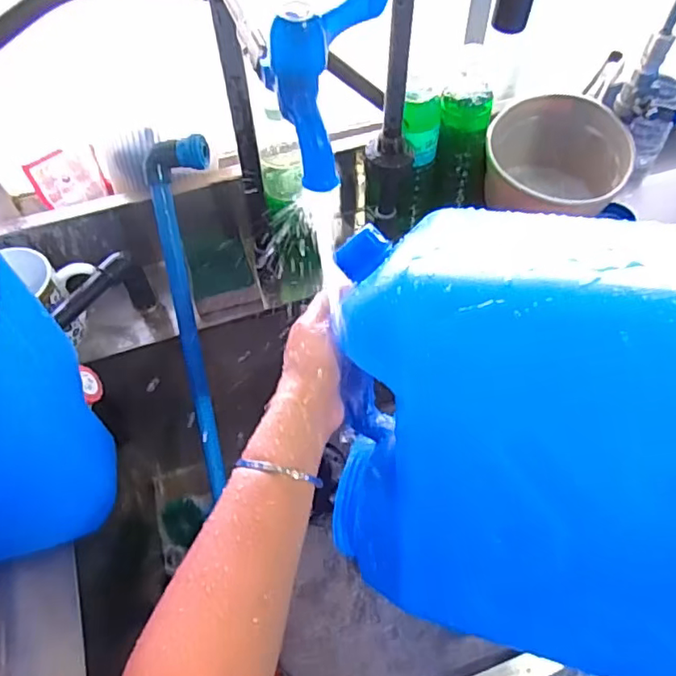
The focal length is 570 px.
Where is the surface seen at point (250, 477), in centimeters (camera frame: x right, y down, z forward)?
(-5.6, 9.0, 36.3)

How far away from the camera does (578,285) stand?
300mm

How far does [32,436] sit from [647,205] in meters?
0.924

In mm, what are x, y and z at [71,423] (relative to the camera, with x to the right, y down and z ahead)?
(-215, 70, 461)

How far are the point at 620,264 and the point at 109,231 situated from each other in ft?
1.824

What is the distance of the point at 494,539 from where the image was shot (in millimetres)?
365

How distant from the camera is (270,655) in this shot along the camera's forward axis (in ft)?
1.097

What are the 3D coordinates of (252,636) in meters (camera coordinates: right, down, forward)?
(-0.050, 0.174, 0.325)

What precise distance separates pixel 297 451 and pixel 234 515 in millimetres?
57

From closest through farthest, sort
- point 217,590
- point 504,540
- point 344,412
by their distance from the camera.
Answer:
point 217,590
point 504,540
point 344,412

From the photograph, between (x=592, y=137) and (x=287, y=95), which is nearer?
(x=287, y=95)

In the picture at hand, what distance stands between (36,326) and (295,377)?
0.202 meters

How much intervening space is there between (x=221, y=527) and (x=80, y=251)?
0.449 meters

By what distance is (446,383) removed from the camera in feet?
1.073

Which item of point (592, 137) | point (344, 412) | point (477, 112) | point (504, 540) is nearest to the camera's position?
point (504, 540)

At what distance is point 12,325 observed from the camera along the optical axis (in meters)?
0.385

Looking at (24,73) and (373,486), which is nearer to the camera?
(373,486)

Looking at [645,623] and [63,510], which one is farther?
[63,510]

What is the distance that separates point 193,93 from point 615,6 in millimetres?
543

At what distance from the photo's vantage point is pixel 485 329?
0.310 metres

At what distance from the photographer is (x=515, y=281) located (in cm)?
31.2

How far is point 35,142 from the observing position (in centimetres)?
69.9

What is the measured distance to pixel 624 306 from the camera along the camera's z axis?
286 mm
